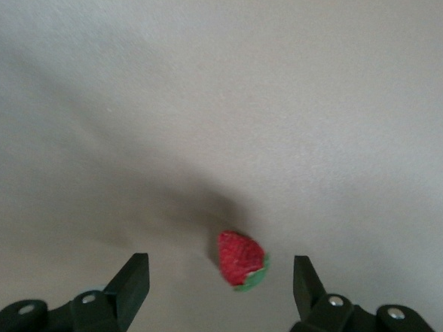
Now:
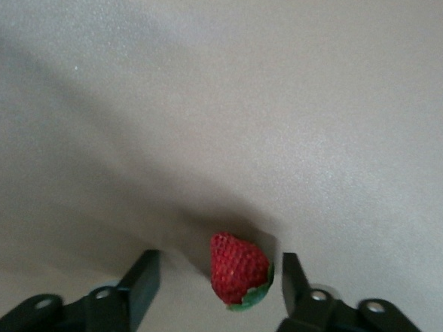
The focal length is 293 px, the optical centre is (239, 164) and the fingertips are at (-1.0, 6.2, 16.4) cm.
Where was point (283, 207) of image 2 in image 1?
[278, 199]
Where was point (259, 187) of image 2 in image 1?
[256, 183]
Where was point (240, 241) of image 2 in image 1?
[241, 236]
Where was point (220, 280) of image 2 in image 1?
[226, 268]
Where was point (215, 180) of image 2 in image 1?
[210, 172]
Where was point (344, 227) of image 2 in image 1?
[343, 220]
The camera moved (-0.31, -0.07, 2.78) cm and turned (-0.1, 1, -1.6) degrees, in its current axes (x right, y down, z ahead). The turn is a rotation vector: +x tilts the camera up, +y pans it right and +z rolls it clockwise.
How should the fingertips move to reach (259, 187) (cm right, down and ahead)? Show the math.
Match in image 1: (256, 183)
Lens distortion: small
Without the rotation = (256, 183) rotated by (0.1, -1, 1.6) degrees = (250, 183)
Disparity in x = 250 - 259 = -9 px, too small to triangulate
Estimated depth ≈ 14.9 cm
Right of the camera = (x - centre x) · depth / focal length = (259 - 239) · 14.9 / 293 = 1.0 cm
Down from the camera = (y - centre y) · depth / focal length = (187 - 164) · 14.9 / 293 = 1.2 cm
Offset = (right, down, depth) - fingertips = (1.0, 1.2, 14.9) - (-1.0, 6.2, 16.4) = (2.0, -5.0, -1.5) cm
If I closed now, would that point be between the fingertips? no
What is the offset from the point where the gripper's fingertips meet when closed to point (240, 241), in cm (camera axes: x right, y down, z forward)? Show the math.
Match in image 1: (241, 236)
Lens distortion: small
Without the rotation = (241, 236) rotated by (0.1, -1, 1.6) degrees = (234, 235)
Disparity in x = 234 - 240 = -6 px, too small to triangulate
Estimated depth ≈ 14.6 cm
Right of the camera = (x - centre x) · depth / focal length = (240 - 239) · 14.6 / 293 = 0.0 cm
Down from the camera = (y - centre y) · depth / focal length = (241 - 164) · 14.6 / 293 = 3.8 cm
Offset = (right, down, depth) - fingertips = (0.0, 3.8, 14.6) - (-1.0, 6.2, 16.4) = (1.0, -2.4, -1.8) cm
If I closed now, would that point be between the fingertips? no
